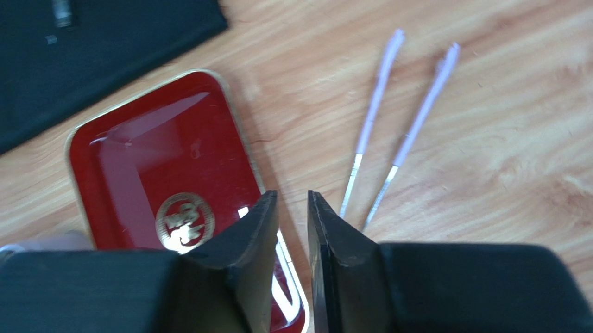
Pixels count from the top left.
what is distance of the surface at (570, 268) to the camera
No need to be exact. That's 22 centimeters.
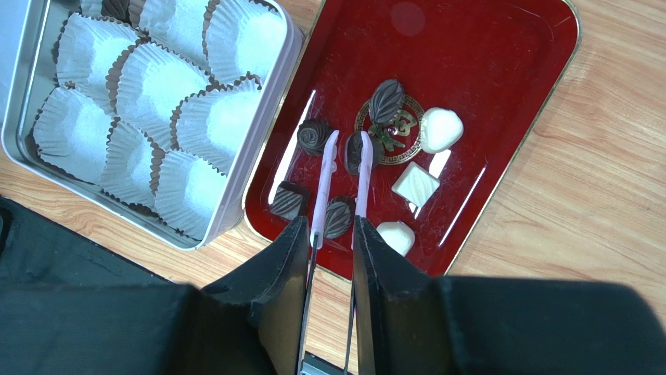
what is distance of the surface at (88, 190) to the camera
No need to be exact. That's 26 centimeters.
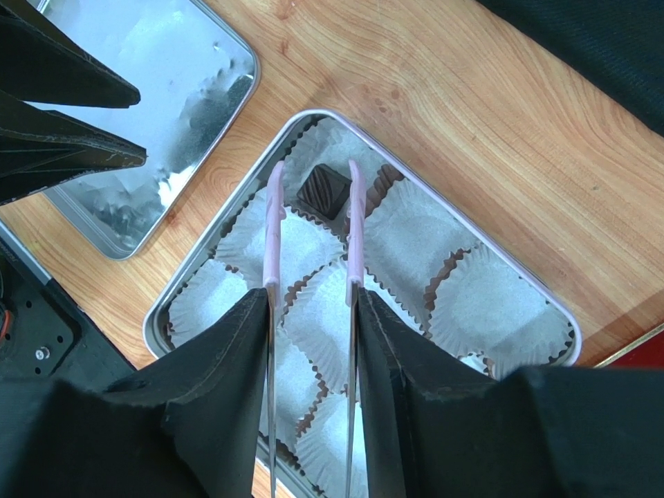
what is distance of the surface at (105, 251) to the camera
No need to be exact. That's 33 centimeters.
